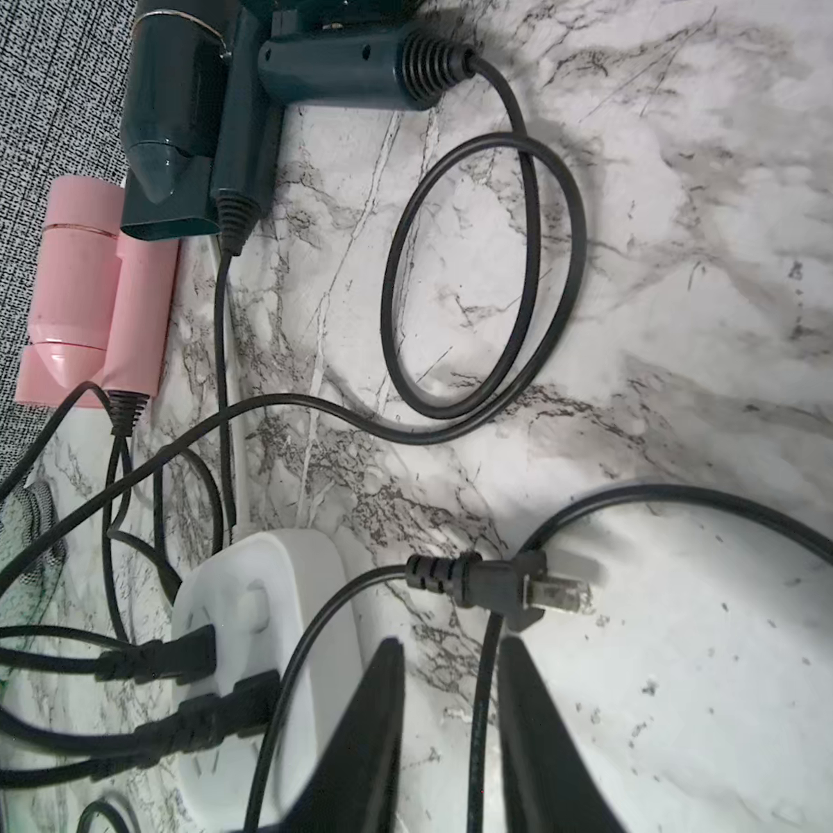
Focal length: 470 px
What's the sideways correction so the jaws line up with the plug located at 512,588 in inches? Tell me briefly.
0.7 inches to the right, approximately.
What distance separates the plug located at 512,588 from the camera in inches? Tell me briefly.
Somewhere near 5.4 inches.
